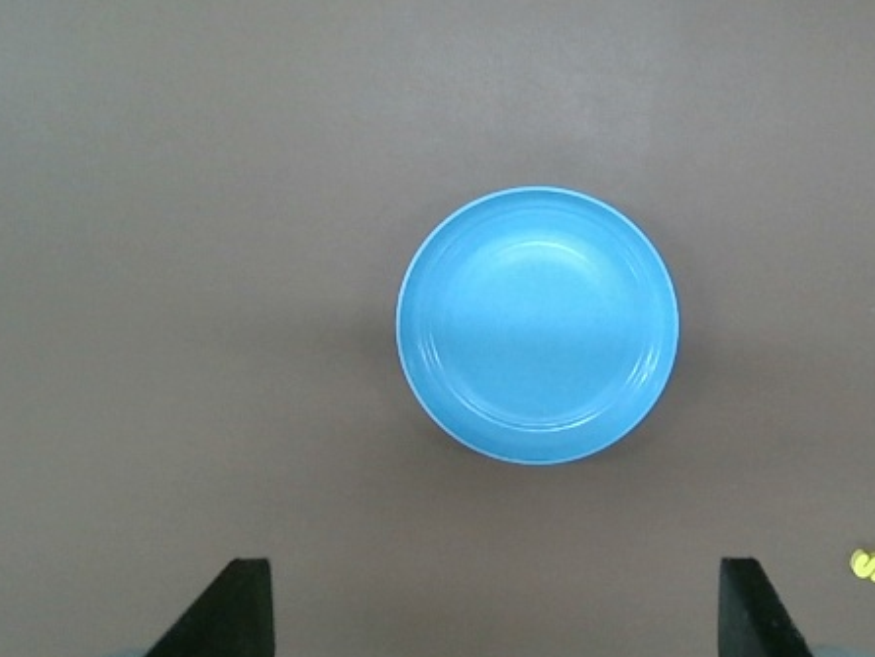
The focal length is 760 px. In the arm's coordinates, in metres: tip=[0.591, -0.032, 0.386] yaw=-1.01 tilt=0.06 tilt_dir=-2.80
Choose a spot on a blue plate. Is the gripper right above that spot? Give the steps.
Blue plate: at (536, 312)
Spot straight below the gripper: (539, 293)
Offset right in the picture ≈ -0.002 m
Offset up in the picture ≈ -0.014 m
Picture right, in the arm's axes = (cos(yaw), sin(yaw)) = (cos(-1.01), sin(-1.01)) = (0.532, -0.847)
Picture up, in the arm's axes = (-sin(yaw), cos(yaw)) = (0.847, 0.532)
Move = offset right * picture right + offset up * picture up = -0.002 * (0.532, -0.847) + (-0.014) * (0.847, 0.532) = (-0.013, -0.006) m
Target = tip + move = (0.591, -0.032) + (-0.013, -0.006) = (0.578, -0.038) m
Distance to move = sqrt((-0.013)^2 + (-0.006)^2) = 0.014 m
Lined up (within 0.02 m)? 0.014 < 0.02, so yes
